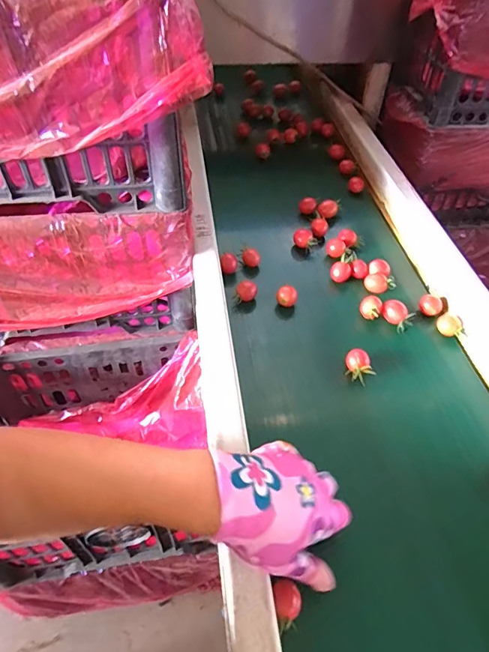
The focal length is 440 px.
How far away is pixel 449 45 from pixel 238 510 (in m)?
0.773

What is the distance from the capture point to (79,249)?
547 millimetres

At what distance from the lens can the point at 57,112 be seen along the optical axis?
0.424 m

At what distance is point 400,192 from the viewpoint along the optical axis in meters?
0.732

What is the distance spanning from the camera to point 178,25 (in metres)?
0.397

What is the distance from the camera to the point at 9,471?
0.301 meters

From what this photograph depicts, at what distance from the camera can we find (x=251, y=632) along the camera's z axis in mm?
314

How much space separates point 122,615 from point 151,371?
46.9cm

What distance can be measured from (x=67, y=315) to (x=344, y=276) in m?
0.398

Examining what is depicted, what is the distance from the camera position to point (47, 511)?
12.03 inches

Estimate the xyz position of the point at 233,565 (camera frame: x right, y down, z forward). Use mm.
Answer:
(-8, 185, 340)

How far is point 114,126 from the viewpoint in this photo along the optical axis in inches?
16.77

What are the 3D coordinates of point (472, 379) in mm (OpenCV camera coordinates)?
(286, 67, 552)

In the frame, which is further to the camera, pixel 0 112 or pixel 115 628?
pixel 115 628

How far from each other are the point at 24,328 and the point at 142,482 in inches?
16.64

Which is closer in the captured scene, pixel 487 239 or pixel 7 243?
pixel 7 243

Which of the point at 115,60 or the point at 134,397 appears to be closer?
the point at 115,60

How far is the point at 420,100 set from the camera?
2.672ft

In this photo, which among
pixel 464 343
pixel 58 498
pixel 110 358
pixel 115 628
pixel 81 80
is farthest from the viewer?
pixel 115 628

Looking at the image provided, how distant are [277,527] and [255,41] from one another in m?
0.916

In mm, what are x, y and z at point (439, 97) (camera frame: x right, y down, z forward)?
(332, -388, 747)

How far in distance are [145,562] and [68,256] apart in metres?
0.457

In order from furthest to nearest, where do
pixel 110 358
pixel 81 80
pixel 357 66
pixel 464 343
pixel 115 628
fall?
pixel 357 66, pixel 115 628, pixel 110 358, pixel 464 343, pixel 81 80
